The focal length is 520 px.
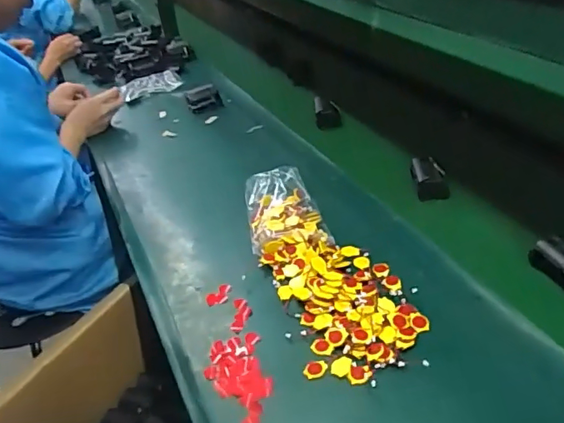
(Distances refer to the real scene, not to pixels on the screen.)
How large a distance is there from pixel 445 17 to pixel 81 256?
4.527ft

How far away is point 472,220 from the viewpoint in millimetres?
723

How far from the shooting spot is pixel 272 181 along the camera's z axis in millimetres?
805

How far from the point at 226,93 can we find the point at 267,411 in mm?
850

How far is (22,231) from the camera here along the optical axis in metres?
0.98

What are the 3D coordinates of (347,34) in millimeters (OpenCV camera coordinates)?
(206, -554, 1620)

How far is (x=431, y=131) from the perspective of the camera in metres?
1.06

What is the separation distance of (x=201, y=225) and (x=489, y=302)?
1.417ft

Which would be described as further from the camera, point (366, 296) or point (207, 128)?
point (207, 128)

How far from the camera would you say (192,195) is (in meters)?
0.91

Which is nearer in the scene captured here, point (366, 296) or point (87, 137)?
point (366, 296)

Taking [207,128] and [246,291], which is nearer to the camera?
[246,291]

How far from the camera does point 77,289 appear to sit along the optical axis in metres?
1.07

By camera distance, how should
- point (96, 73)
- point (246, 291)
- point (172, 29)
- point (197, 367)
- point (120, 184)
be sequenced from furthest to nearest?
point (172, 29) > point (96, 73) > point (120, 184) > point (246, 291) > point (197, 367)

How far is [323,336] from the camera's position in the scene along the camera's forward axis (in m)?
0.57

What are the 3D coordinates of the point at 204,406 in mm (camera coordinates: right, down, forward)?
(-78, 197, 524)

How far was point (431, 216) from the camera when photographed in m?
0.75

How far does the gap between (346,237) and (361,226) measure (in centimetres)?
2.8

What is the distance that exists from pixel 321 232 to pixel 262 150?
12.98 inches

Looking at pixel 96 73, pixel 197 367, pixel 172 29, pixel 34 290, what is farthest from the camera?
pixel 172 29

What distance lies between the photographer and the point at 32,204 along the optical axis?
0.89 meters

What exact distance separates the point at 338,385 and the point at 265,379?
7.8 cm

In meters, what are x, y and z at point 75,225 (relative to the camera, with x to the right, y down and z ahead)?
(-0.410, 0.027, 1.032)
